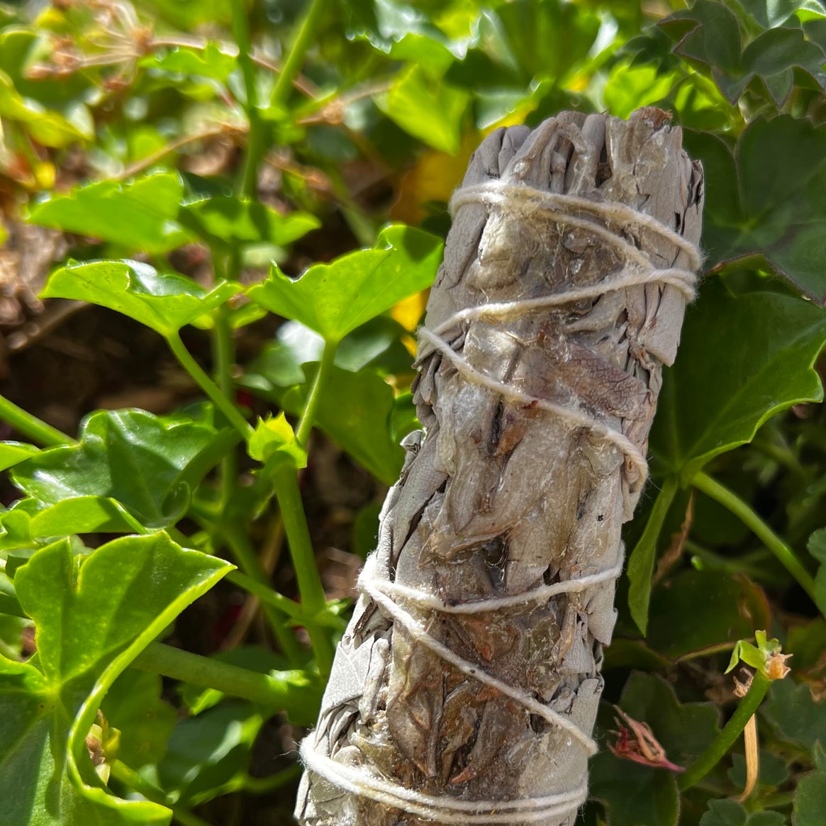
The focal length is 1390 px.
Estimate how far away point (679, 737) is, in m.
0.20
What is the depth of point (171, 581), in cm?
16.8
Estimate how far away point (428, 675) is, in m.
0.17
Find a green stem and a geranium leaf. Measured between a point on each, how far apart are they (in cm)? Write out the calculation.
Green stem: at (302, 559), depth ≈ 19.1 cm
Geranium leaf: at (120, 472), depth ≈ 18.9 cm
Gap across the image ≈ 2.7 cm
Depth gap = 19.1 − 18.9 = 0.2 cm
Distance = √(gap across the image² + depth gap²) = √(2.7² + 0.2²) = 2.7 cm
